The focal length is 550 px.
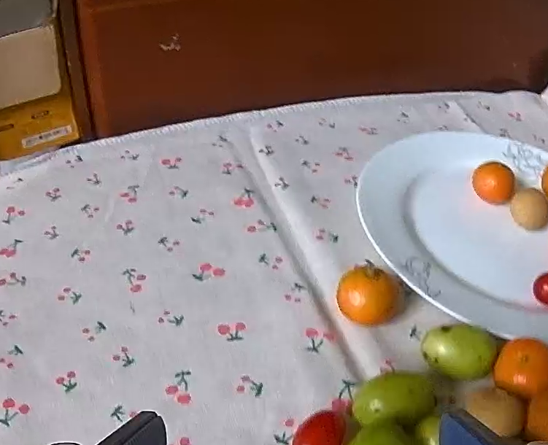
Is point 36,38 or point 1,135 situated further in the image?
point 1,135

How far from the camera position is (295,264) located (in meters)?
0.308

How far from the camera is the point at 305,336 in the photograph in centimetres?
26.7

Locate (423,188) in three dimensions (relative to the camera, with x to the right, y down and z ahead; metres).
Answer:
(0.100, -0.024, 0.358)

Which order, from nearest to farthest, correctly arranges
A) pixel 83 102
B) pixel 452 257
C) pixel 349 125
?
1. pixel 452 257
2. pixel 83 102
3. pixel 349 125

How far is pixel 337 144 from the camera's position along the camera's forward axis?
1.323 ft

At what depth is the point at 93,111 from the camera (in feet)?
1.307

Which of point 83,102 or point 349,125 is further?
point 349,125

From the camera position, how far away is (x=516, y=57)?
0.472 meters

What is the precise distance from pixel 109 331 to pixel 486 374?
0.622 ft

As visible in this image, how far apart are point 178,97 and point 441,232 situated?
8.59 inches

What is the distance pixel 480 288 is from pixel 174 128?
0.820 feet

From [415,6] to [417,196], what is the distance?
172 millimetres

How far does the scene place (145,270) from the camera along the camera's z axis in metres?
0.303

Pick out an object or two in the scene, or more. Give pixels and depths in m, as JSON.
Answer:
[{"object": "cardboard box", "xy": [5, 91], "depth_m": 0.468}, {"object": "red tomato", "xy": [319, 437], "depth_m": 0.210}, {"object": "brown wooden cabinet", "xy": [303, 17], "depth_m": 0.393}, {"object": "white plate", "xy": [384, 215], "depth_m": 0.323}, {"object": "cherry-print cloth", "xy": [100, 265], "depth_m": 0.304}]

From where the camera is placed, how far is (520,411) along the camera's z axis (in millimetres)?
210

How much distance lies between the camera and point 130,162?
1.247 feet

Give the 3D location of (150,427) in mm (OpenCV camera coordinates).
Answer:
(-31, 50, 126)
